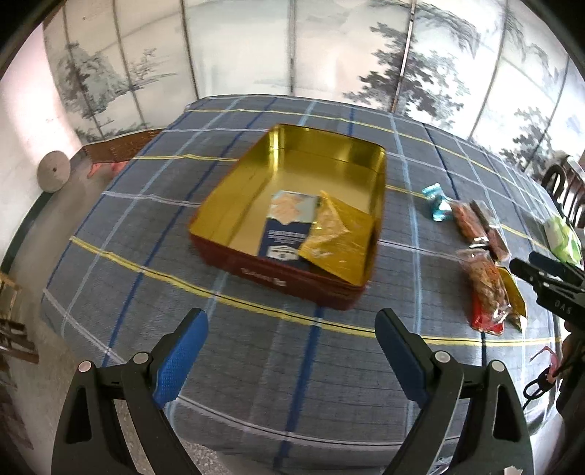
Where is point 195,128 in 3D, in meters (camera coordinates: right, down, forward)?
(-0.217, -0.273, 0.424)

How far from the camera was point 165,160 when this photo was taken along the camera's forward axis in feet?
1.155

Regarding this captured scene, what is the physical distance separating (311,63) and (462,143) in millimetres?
730

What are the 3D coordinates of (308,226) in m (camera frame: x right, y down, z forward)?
(0.018, -0.023, 0.239)

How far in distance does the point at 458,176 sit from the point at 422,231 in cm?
21.9

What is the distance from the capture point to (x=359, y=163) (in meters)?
0.326

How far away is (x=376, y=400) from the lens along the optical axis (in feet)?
0.515

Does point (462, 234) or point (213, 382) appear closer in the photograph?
point (213, 382)

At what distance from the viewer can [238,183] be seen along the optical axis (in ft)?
0.904

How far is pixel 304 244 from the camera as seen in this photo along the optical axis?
209 millimetres

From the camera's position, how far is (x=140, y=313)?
0.647ft

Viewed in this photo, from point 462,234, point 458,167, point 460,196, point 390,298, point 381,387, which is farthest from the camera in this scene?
point 458,167

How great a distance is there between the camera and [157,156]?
365 mm

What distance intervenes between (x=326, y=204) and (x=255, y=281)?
112mm

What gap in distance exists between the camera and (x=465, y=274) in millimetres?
226

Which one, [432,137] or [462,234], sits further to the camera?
[432,137]

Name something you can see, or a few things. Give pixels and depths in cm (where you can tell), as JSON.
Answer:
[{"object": "painted folding screen", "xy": [293, 55], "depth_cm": 73.3}, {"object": "blue wrapper", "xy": [437, 208], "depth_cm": 26.8}, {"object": "green packet", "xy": [561, 238]}, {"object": "blue-and-white packet", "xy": [289, 227], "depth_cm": 23.9}, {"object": "gold packet", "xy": [340, 241], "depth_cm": 21.9}, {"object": "red-orange bag", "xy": [486, 292]}]

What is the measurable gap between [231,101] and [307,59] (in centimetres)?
55.1
